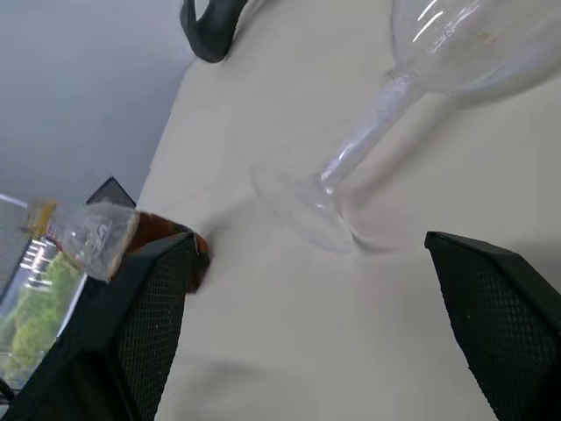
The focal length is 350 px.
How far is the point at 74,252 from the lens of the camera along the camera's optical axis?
0.288 meters

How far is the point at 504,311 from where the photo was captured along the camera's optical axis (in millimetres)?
68

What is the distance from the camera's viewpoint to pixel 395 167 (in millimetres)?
190

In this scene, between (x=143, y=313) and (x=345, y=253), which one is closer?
(x=143, y=313)

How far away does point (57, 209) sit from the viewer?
30.8cm

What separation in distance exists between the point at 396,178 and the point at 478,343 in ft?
0.402

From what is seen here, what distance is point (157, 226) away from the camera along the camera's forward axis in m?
0.313

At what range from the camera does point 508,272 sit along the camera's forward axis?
69 mm

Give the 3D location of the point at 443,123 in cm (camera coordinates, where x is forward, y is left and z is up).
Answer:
(17.7, -8.6, 4.5)

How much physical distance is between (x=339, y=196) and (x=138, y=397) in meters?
0.170

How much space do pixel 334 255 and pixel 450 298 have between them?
0.373 feet

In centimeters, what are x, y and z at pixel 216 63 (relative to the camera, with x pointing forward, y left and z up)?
(60.3, 10.6, 25.7)

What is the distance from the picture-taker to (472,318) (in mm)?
79

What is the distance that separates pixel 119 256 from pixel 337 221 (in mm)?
192

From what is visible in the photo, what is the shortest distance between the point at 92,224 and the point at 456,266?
0.968ft

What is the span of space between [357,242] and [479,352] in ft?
0.386

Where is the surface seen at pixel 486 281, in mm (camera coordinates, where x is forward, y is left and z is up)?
(74, -45, -16)

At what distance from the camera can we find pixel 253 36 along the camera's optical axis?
19.45 inches

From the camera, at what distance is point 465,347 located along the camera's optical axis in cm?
8.2
